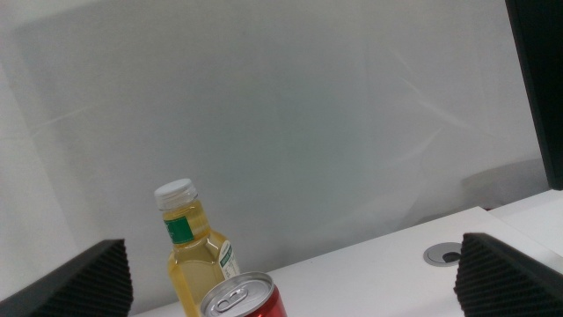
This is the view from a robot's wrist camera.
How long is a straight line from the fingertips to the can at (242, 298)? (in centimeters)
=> 16.6
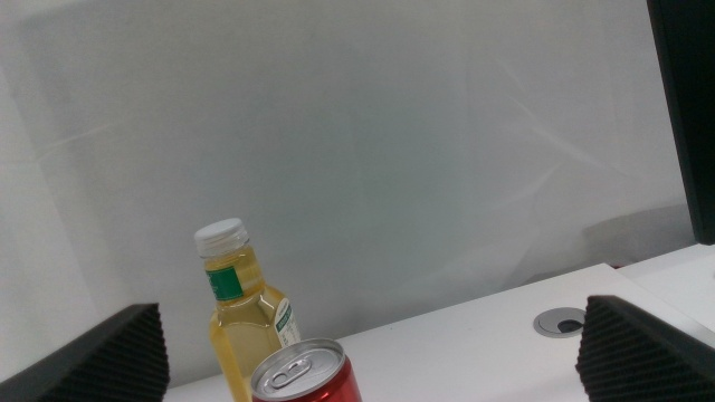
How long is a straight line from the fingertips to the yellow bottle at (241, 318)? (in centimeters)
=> 30.6
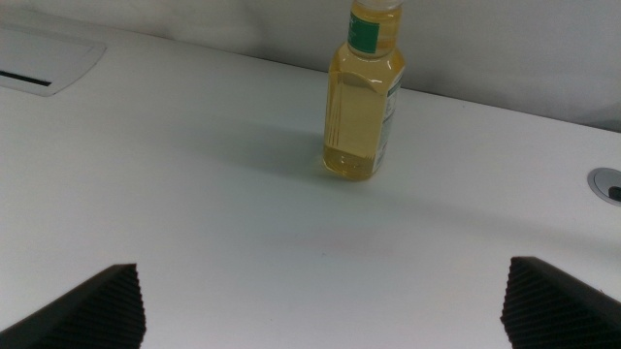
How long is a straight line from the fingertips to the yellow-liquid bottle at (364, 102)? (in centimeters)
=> 28.8
